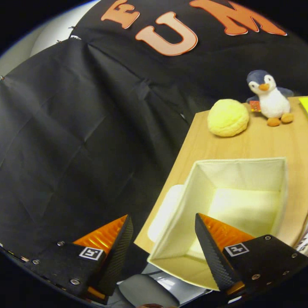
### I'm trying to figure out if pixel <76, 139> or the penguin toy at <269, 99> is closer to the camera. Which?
That's the penguin toy at <269, 99>.

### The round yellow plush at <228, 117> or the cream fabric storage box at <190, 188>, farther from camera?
The round yellow plush.

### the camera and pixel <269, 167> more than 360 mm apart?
nope

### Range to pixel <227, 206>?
31.1 cm or so.

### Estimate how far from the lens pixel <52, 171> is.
Depth: 67.8 cm.

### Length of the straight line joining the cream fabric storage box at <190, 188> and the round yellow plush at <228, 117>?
That's roughly 31.3 cm.

